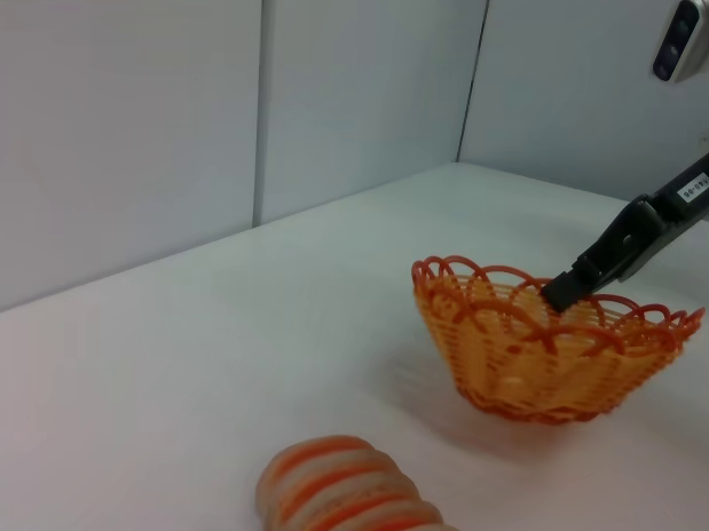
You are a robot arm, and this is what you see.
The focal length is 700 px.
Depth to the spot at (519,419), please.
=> 0.371 meters
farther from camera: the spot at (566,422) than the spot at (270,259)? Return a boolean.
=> False
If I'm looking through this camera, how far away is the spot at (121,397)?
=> 0.354 meters
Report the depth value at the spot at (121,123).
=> 0.454 meters
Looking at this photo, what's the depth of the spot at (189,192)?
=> 0.525 meters
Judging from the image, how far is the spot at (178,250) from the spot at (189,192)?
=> 0.045 meters
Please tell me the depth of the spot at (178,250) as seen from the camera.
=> 0.535 meters
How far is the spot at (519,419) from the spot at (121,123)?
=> 0.306 meters
